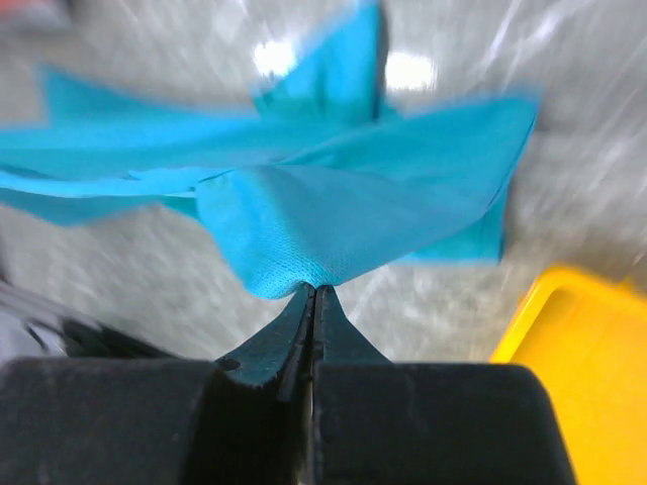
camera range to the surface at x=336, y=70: 0.350 meters.
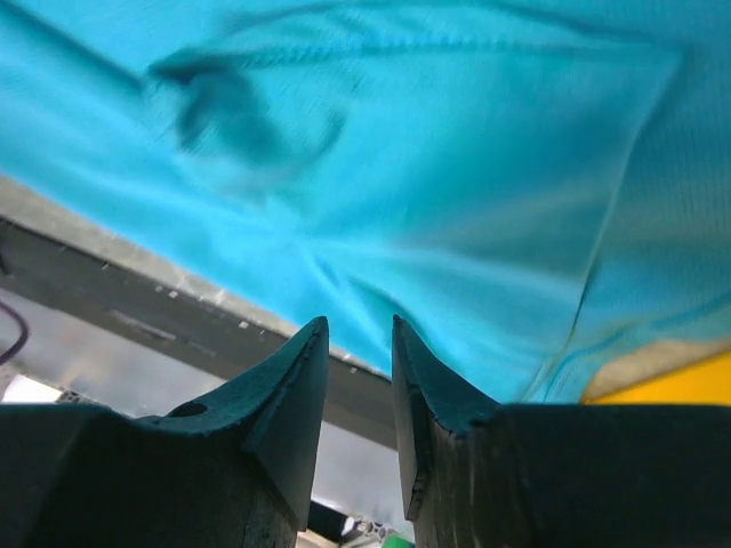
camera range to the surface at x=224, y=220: 0.216 meters.
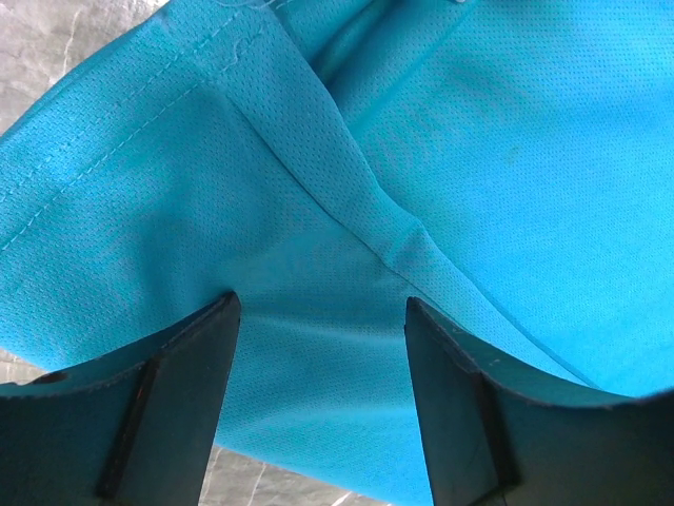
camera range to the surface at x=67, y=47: 0.109 meters.
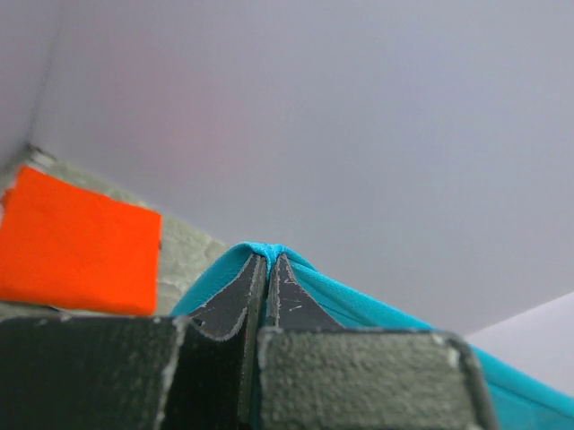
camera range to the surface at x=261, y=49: 0.532 meters.
